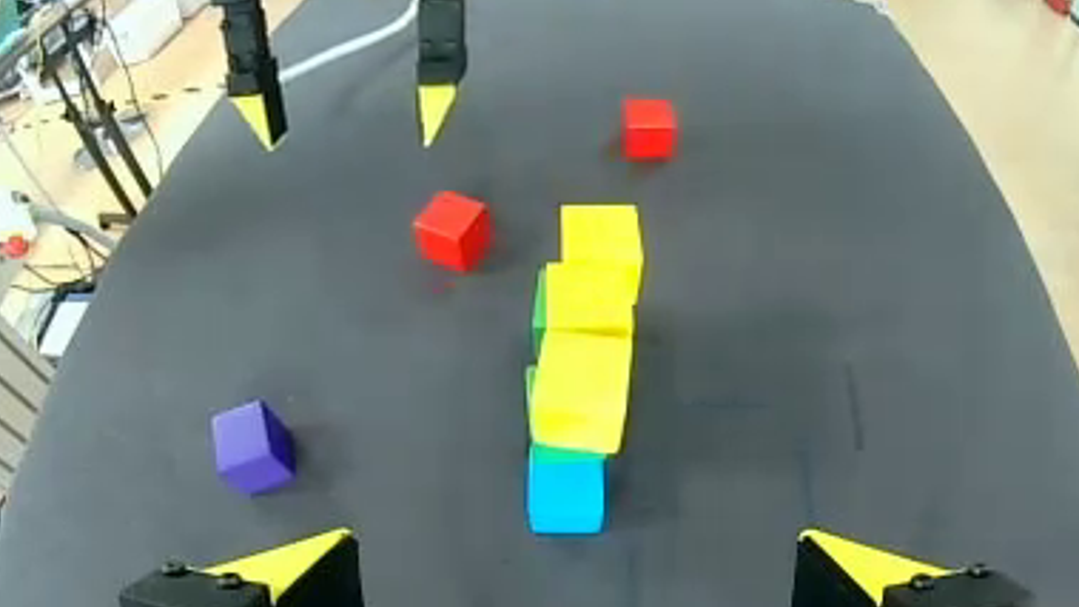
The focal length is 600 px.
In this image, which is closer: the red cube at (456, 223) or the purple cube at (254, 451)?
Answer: the purple cube
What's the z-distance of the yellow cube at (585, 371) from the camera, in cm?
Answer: 19.7 centimetres
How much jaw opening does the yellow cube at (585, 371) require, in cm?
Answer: 3.0 centimetres
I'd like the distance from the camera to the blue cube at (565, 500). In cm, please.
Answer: 23.2 centimetres
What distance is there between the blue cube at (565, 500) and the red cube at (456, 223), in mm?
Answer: 163 millimetres
